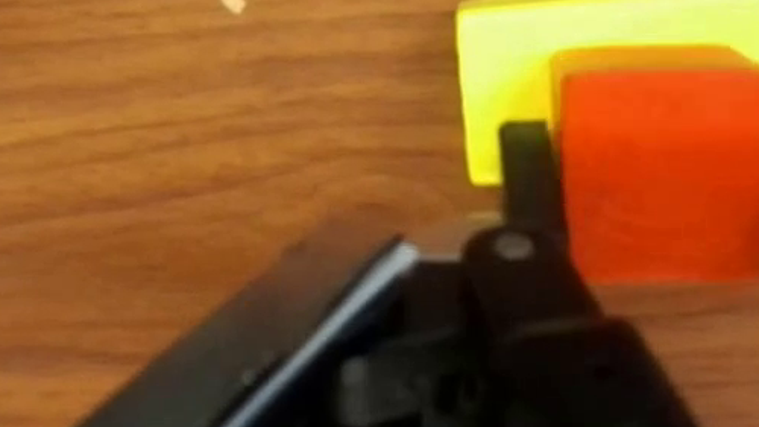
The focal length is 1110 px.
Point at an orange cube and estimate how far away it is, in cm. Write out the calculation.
Position in the image: (673, 175)
Opposite edges: (664, 64), (679, 282)
Size in pixels = sqrt((679 - 664)^2 + (282 - 64)^2) = 219 px
Actual size: about 3.2 cm
Distance = focal length * actual size / size in pixels = 1110 * 3.2 / 219 = 16.2 cm
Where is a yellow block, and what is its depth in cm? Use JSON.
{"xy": [645, 11], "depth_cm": 17.6}
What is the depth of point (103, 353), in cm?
21.5
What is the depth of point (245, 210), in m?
0.211
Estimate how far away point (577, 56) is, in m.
0.168
